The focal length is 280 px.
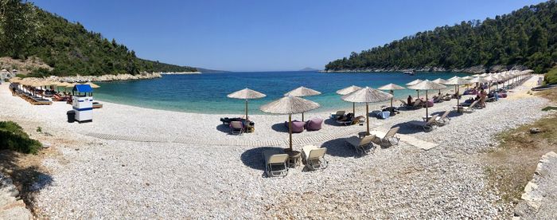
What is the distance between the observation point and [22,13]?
7246mm

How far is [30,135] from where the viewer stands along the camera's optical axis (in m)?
11.1

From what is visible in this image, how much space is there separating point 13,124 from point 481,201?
15899 millimetres

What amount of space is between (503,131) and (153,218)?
1194cm

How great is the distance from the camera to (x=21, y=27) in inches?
291

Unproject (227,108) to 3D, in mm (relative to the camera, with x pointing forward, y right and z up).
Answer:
(25859, -4706, 182)

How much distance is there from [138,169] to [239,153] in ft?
11.3

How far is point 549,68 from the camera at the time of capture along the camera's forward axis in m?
49.7

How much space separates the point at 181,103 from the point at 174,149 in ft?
72.7

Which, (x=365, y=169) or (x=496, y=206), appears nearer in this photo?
(x=496, y=206)

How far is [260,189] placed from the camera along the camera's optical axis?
7699mm

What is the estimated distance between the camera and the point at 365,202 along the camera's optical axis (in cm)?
684

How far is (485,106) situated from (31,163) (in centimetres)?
2220

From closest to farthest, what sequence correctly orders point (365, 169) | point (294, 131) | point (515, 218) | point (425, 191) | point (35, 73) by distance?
point (515, 218) < point (425, 191) < point (365, 169) < point (294, 131) < point (35, 73)

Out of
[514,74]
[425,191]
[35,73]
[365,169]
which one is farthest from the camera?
[35,73]

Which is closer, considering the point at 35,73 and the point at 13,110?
the point at 13,110

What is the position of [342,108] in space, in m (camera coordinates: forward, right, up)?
(24.03, 5.46, 0.10)

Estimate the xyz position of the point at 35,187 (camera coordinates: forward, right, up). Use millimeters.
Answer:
(6785, -5848, -1866)

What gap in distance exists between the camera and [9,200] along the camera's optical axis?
18.8 ft

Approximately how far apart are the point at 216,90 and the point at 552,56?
69045 millimetres

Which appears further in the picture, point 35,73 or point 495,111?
point 35,73

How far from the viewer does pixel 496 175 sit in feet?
23.4

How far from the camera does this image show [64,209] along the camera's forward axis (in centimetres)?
625
